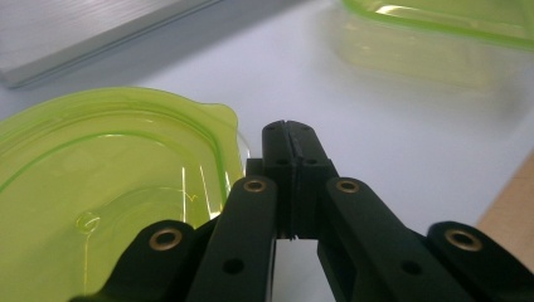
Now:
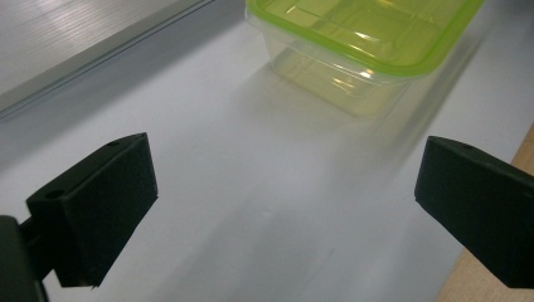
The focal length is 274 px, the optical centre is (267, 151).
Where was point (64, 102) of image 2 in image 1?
[86, 78]
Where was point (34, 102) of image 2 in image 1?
[56, 74]
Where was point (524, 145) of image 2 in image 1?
[513, 183]
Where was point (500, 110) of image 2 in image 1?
[498, 146]
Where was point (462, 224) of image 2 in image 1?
on the gripper
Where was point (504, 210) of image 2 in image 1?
on the gripper
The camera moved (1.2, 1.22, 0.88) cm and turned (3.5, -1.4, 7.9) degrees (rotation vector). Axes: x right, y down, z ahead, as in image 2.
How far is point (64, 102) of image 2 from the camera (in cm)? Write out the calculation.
In image 1: (86, 78)
Lens distortion: small
With the camera's turn undone = (86, 78) rotated by (-3.5, 1.4, -7.9) degrees = (91, 121)
Shift in x = 91 − 64 = 27 px
Pixels from centre = 91 − 267 = -176 px
Depth = (focal length × move right − pixels from centre × move ahead) / shift = (274 × 1.2 − (-176) × 0.88) / 27 = (328.8 − (-154.88)) / 27 = 483.68 / 27 = 17.9 cm
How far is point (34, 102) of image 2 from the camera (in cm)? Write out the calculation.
In image 1: (56, 74)
Lens distortion: small
With the camera's turn undone = (56, 74) rotated by (-3.5, 1.4, -7.9) degrees = (62, 121)
Shift in x = 62 − 34 = 28 px
Pixels from centre = 62 − 267 = -205 px
Depth = (focal length × move right − pixels from centre × move ahead) / shift = (274 × 1.2 − (-205) × 0.88) / 28 = (328.8 − (-180.4)) / 28 = 509.2 / 28 = 18.2 cm
